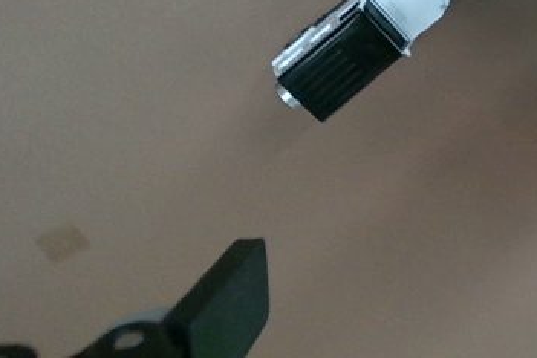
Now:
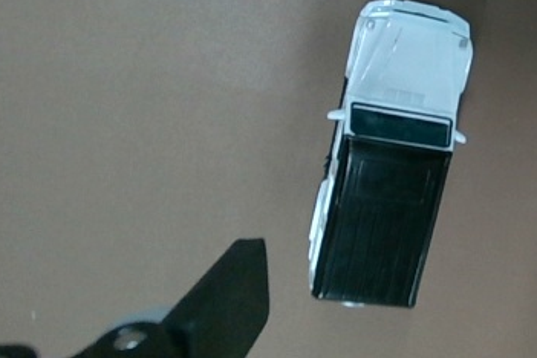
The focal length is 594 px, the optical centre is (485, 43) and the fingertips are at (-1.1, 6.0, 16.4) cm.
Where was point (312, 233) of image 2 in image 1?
[289, 50]
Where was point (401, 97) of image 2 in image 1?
[394, 10]
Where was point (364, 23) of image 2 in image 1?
out of view
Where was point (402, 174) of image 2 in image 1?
[371, 48]
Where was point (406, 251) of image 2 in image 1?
[343, 89]
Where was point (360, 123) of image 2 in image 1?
[367, 8]
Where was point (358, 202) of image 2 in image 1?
[339, 47]
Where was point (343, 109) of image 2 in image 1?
out of view
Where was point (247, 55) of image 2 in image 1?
out of view
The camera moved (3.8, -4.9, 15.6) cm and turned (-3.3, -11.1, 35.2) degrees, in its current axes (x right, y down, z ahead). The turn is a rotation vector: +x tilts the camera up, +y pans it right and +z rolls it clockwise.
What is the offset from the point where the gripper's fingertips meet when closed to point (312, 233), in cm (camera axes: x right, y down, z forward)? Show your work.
Match in image 1: (289, 50)
Lens distortion: small
Without the rotation = (289, 50) rotated by (3.3, 11.1, -35.2) degrees = (432, 92)
Disparity in y = 92 − 233 = -141 px
Pixels from centre = 92 − 43 = 49 px
Depth = (focal length × move down − pixels from centre × move ahead) ÷ disparity = (594 × (-4.9) − 49 × 15.6) ÷ (-141) = (-2910.6 − 764.4) ÷ (-141) = -3675 ÷ (-141) = 26.1 cm
Right of the camera = (x − centre x) × depth ÷ focal length = (312 − 485) × 26.1 ÷ 594 = -7.6 cm
Down from the camera = (y − centre y) × depth ÷ focal length = (233 − 43) × 26.1 ÷ 594 = 8.3 cm
Offset = (right, down, depth) − fingertips = (-7.6, 8.3, 26.1) − (-1.1, 6.0, 16.4) = (-6.5, 2.3, 9.7) cm
Between the fingers? no
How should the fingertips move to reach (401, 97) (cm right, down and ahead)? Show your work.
Match in image 1: (394, 10)
Lens distortion: small
Without the rotation = (394, 10) rotated by (3.3, 11.1, -35.2) degrees = (490, 2)
Disparity in y = 2 − 97 = -95 px
Pixels from centre = 2 − 43 = -41 px
Depth = (focal length × move down − pixels from centre × move ahead) ÷ disparity = (594 × (-4.9) − (-41) × 15.6) ÷ (-95) = (-2910.6 − (-639.6)) ÷ (-95) = -2271 ÷ (-95) = 23.9 cm
Right of the camera = (x − centre x) × depth ÷ focal length = (401 − 485) × 23.9 ÷ 594 = -3.4 cm
Down from the camera = (y − centre y) × depth ÷ focal length = (97 − 43) × 23.9 ÷ 594 = 2.2 cm
Offset = (right, down, depth) − fingertips = (-3.4, 2.2, 23.9) − (-1.1, 6.0, 16.4) = (-2.3, -3.8, 7.5) cm
Between the fingers? no
